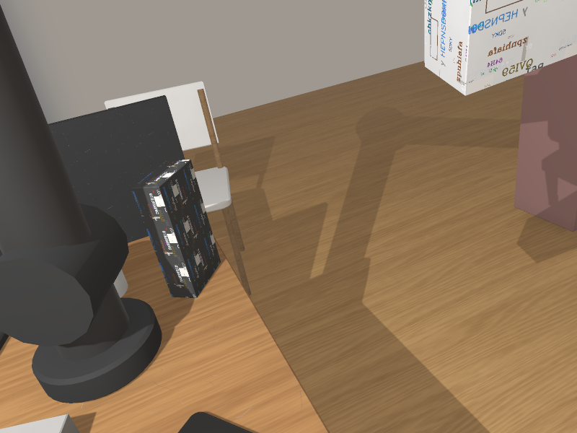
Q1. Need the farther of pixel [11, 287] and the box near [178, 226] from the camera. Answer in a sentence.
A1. Comparing how far pixel [11, 287] and the box near [178, 226] are from the camera, the farther is the box near [178, 226].

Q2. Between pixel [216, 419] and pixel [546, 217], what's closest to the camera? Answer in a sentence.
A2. Of pixel [216, 419] and pixel [546, 217], the lower depth value goes to pixel [216, 419].

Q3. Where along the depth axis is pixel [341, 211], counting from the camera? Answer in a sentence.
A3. Pixel [341, 211] has a depth from the camera of 2.41 m.

